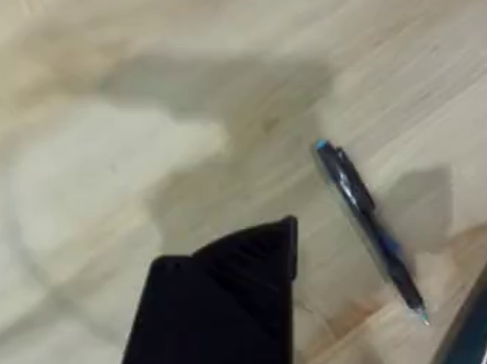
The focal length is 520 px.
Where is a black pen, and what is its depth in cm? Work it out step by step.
Position in the image: (341, 171)
Opposite edges: (322, 139), (428, 317)
Size in the image = √((428 - 322)² + (317 - 139)²) = 207 px
True size ≈ 14.2 cm
Depth = focal length × true size / size in the image = 520 × 14.2 / 207 = 35.7 cm
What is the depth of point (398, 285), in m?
0.347
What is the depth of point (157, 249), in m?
0.325
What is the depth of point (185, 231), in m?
0.328
